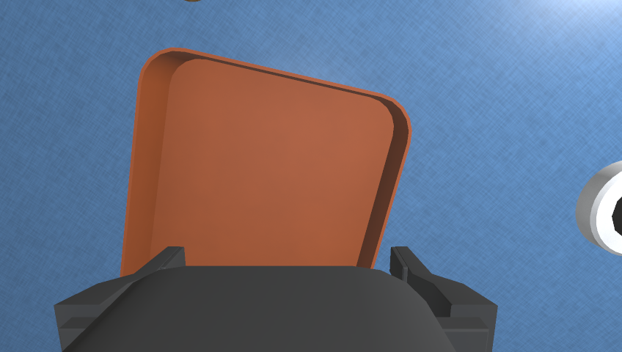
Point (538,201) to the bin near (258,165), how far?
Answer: Approximately 26.8 centimetres.
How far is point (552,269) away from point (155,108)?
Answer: Around 40.5 centimetres.
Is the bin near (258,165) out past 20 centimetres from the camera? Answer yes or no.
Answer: Yes.
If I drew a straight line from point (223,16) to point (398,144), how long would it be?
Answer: Roughly 18.3 centimetres in a straight line.
